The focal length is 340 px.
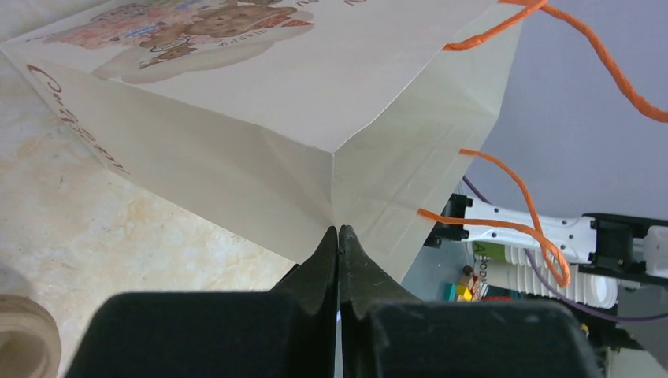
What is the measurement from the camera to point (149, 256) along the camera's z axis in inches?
12.82

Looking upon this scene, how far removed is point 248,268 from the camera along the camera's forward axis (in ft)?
1.346

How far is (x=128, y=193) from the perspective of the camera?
30.9cm

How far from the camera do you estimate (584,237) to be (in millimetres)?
481

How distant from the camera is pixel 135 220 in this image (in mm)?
315

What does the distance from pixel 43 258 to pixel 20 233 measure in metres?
0.025

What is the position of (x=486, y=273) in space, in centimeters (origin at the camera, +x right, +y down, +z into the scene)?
(39.9, 23.0, 92.1)

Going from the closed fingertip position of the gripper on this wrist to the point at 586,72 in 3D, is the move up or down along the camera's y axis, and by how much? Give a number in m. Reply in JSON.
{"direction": "up", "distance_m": 0.215}

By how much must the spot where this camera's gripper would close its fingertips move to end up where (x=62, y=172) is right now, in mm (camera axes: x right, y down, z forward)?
(-225, -33, 124)

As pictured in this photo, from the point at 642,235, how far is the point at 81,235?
0.667 m

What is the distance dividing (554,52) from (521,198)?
32.2 cm

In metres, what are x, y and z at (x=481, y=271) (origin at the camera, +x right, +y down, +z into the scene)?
(0.385, 0.223, 0.918)

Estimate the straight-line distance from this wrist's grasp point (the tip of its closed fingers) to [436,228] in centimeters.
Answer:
35.1

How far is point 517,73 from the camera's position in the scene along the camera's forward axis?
2.073 feet

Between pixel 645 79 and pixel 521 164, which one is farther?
pixel 521 164

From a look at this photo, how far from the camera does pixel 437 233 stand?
472 mm

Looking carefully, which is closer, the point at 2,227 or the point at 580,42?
the point at 2,227

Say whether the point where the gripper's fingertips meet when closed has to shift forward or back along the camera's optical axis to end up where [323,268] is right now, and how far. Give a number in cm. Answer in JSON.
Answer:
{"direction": "back", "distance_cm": 5.4}

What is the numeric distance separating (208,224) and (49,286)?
0.458 ft

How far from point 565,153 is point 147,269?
0.725m

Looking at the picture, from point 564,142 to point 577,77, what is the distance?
0.413 feet

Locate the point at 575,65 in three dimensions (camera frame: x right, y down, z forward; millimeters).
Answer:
(400, -209, 571)

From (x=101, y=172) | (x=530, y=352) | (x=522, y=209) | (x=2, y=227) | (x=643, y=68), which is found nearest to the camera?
(x=530, y=352)

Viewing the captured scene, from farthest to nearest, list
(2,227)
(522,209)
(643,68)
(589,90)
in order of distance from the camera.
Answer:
(522,209)
(589,90)
(643,68)
(2,227)

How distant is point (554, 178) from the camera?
0.701m

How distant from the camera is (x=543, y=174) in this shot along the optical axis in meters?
0.709

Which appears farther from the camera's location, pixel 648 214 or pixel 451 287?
pixel 451 287
